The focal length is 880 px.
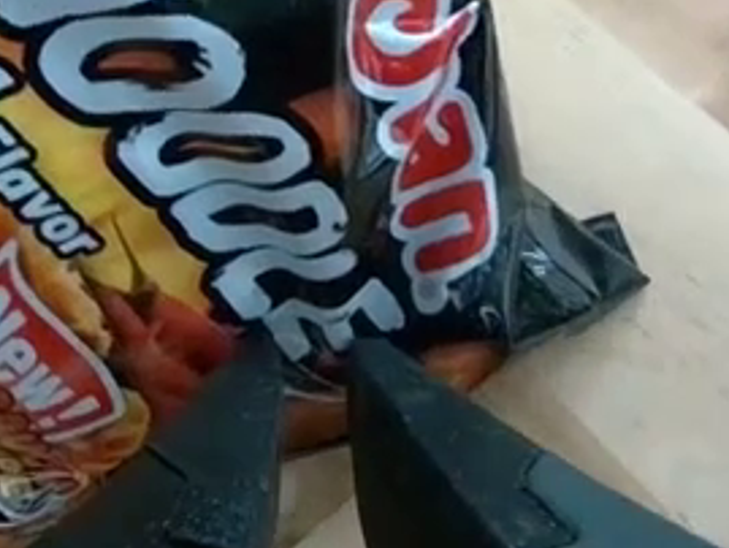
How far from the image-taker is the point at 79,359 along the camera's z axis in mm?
99

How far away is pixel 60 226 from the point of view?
0.089m

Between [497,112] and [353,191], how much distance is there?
19mm

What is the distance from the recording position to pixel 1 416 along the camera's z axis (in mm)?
102

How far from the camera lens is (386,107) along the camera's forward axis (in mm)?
90

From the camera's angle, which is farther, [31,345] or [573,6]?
[573,6]

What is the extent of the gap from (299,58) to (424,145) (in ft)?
0.058

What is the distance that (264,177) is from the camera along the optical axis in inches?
3.55

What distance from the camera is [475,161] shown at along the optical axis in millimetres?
99

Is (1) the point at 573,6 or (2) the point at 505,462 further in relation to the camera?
(1) the point at 573,6

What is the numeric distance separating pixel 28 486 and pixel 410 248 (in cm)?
5.7

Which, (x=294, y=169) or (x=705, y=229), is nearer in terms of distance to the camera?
(x=294, y=169)

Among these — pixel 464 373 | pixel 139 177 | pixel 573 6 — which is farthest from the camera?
pixel 573 6

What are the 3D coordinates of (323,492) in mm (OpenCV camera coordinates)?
(-6, 30, 125)

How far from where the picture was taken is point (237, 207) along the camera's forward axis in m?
0.092

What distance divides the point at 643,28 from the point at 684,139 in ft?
0.061

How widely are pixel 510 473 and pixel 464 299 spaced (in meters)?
0.035

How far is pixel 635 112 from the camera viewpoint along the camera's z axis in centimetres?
13.5

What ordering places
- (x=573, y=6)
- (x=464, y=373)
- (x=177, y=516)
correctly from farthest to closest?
1. (x=573, y=6)
2. (x=464, y=373)
3. (x=177, y=516)

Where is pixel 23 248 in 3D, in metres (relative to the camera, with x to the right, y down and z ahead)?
(-0.036, -0.003, 0.090)

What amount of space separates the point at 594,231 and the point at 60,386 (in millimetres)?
75

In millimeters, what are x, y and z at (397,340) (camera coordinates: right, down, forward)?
(3, 8, 107)

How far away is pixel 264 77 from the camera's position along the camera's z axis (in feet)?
0.273
